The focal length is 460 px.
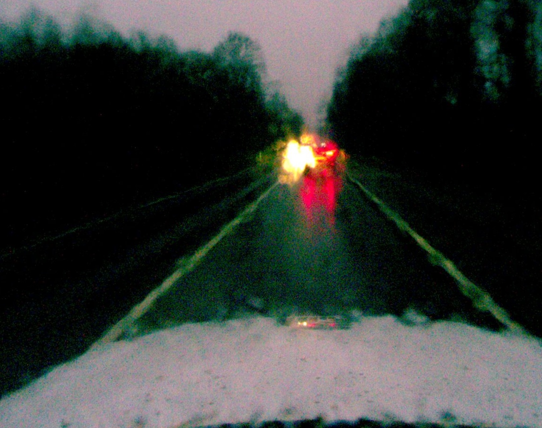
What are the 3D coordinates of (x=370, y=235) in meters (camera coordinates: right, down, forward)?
(1.71, 0.36, 7.68)

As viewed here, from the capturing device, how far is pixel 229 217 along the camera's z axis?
356 inches

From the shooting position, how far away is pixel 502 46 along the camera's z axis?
21723mm

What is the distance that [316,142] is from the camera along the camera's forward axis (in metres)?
23.6

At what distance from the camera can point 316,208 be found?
2397 centimetres

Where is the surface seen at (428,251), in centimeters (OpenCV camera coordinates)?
(232, 55, 659)

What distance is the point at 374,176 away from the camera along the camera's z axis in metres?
23.0

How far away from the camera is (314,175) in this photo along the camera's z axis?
78.7 feet

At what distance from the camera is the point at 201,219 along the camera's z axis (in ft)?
33.9

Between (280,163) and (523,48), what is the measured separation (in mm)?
13881

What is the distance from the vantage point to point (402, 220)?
29.7 feet

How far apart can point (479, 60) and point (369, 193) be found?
58.1 ft

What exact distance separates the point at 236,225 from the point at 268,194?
18.1 feet

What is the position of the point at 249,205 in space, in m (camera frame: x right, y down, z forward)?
(-0.46, -0.22, 11.27)

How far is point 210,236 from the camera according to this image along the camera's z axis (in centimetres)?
778
